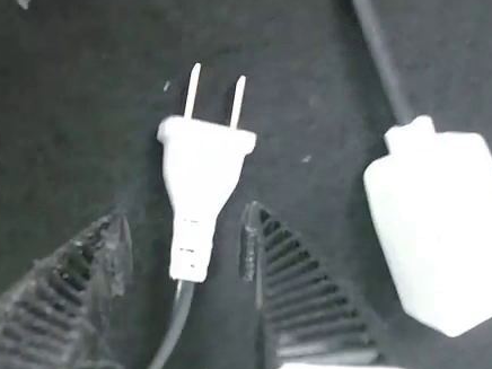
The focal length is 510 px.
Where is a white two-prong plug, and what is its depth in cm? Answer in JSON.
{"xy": [203, 161], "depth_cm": 12.1}
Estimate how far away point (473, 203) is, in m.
0.14
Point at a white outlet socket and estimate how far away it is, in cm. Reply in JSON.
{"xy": [447, 228], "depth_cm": 13.5}
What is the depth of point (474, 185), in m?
0.14
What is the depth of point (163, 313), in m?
0.14
